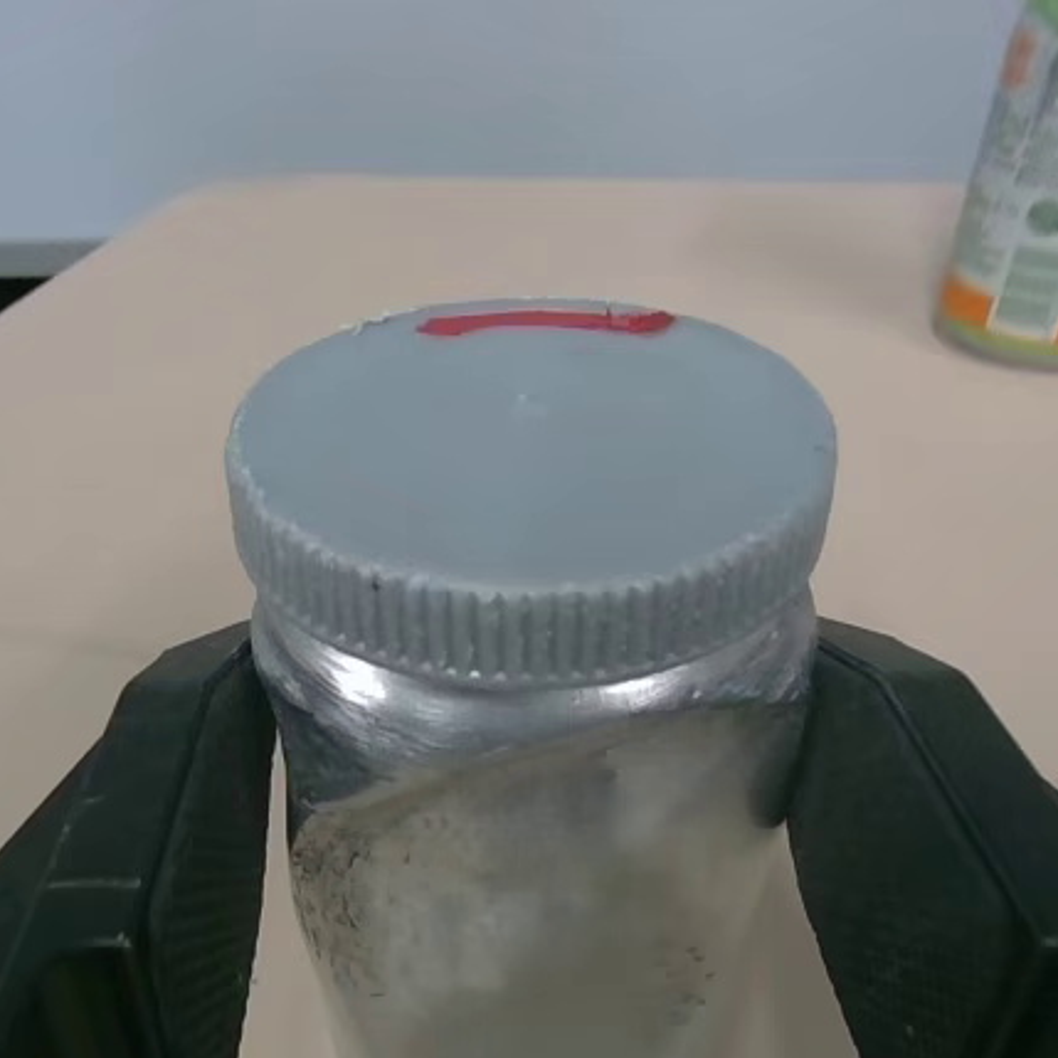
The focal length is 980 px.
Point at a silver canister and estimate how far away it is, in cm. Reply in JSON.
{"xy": [531, 524], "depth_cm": 7.0}
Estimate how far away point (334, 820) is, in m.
0.082
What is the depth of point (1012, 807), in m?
0.063
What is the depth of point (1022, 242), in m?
0.291
